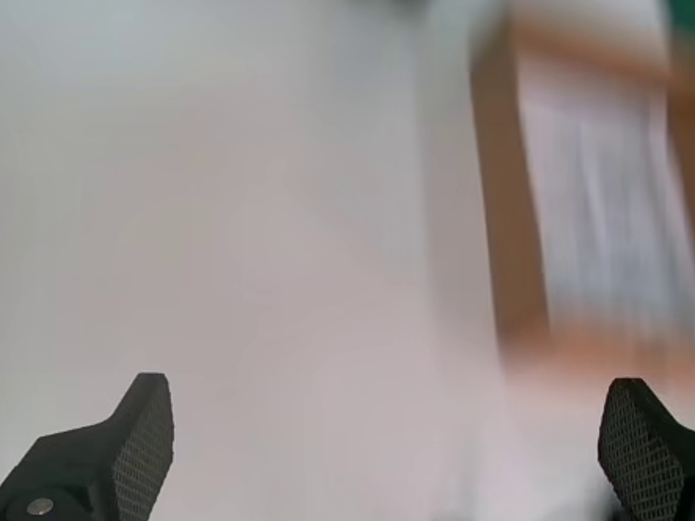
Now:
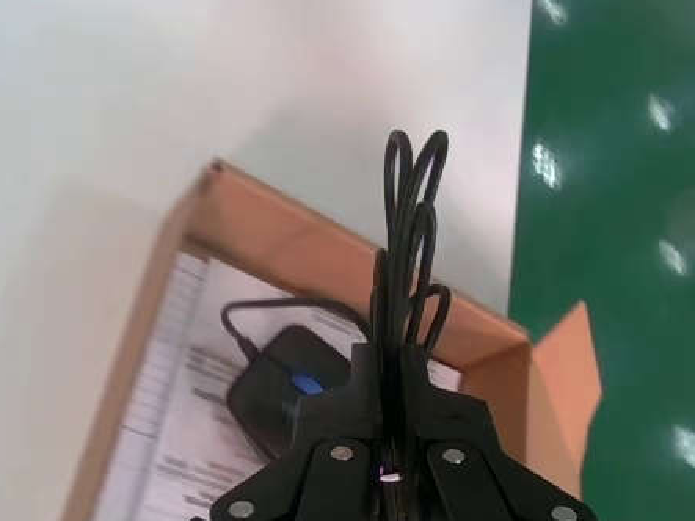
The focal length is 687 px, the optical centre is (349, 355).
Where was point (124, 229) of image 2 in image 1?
[443, 18]
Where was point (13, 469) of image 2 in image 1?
[446, 142]
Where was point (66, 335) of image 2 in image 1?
[440, 75]
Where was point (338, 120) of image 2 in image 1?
out of view
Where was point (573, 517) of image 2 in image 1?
on the gripper
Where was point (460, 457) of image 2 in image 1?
on the gripper
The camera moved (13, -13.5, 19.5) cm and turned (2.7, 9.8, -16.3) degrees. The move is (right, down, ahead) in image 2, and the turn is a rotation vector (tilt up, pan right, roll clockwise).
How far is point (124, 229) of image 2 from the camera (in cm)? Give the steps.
Same point in image 1: (443, 18)
Lens distortion: small
With the camera's turn undone = (443, 18) rotated by (-2.7, -9.8, 16.3) degrees = (408, 85)
Parallax in x = 408 - 124 = 284 px
Pixels from centre = 408 - 349 = 59 px
Depth = (focal length × move right - pixels from centre × move ahead) / parallax = (687 × 13 - 59 × 19.5) / 284 = (8931 - 1150.5) / 284 = 7780.5 / 284 = 27.4 cm
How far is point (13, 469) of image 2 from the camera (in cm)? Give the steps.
Same point in image 1: (446, 142)
Lens distortion: small
With the camera's turn undone = (446, 142) rotated by (-2.7, -9.8, 16.3) degrees = (379, 198)
Parallax in x = 379 - 13 = 366 px
Pixels from centre = 379 - 349 = 30 px
Depth = (focal length × move right - pixels from centre × move ahead) / parallax = (687 × 13 - 30 × 19.5) / 366 = (8931 - 585) / 366 = 8346 / 366 = 22.8 cm
